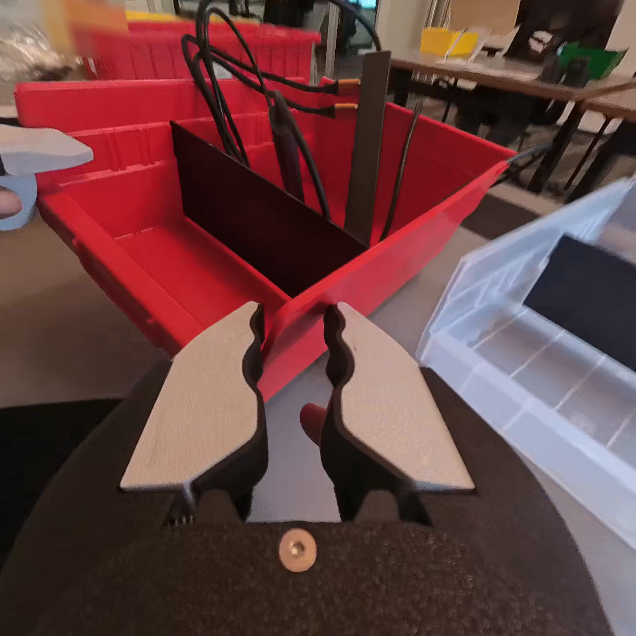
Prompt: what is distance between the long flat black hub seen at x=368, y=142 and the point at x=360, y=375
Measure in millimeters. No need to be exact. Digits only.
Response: 188

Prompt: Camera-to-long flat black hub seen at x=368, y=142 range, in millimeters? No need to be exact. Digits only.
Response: 220

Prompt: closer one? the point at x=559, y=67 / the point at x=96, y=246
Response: point at x=96, y=246

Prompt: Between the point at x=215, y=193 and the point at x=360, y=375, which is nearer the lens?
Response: point at x=360, y=375

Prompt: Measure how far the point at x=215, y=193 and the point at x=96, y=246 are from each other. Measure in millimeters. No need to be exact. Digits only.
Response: 103

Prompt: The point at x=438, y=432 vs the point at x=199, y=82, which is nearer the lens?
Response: point at x=438, y=432

